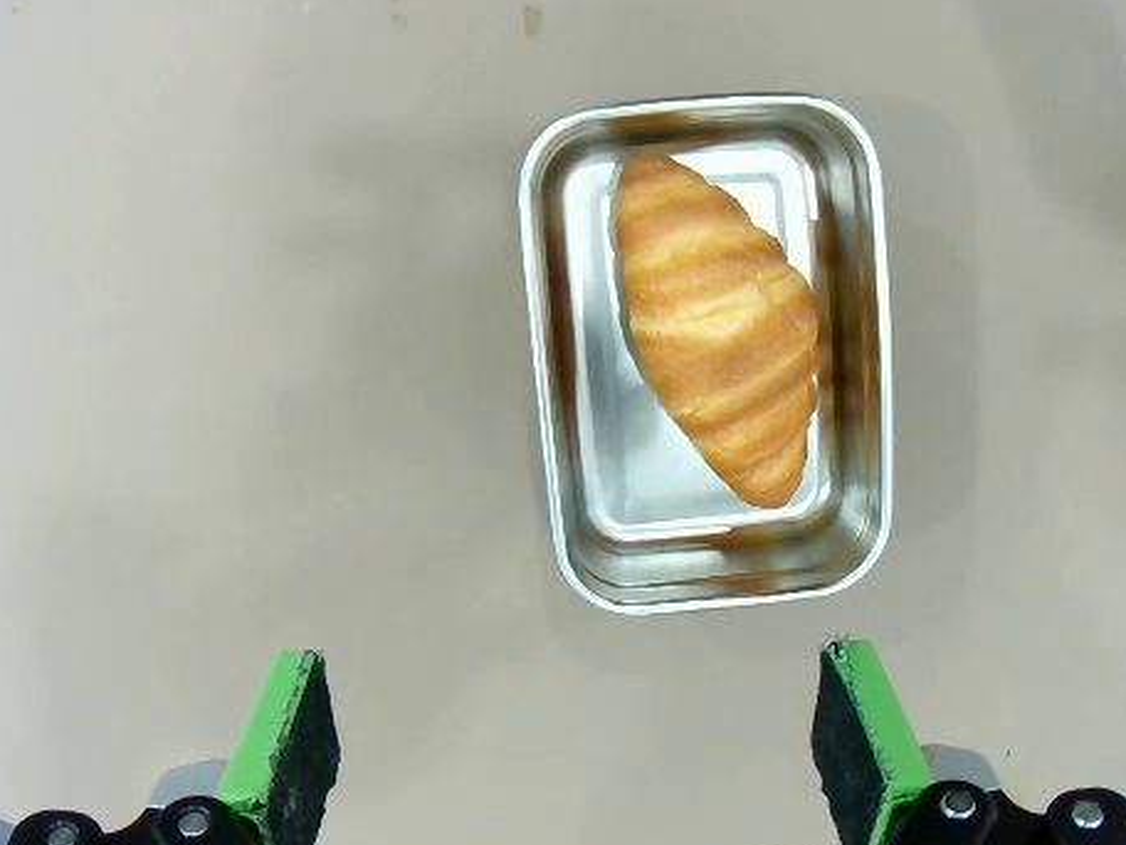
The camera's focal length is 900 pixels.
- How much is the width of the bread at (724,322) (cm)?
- 7.1 centimeters
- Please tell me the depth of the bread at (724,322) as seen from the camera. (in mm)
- 314 millimeters
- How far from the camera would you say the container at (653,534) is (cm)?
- 38.5 centimeters
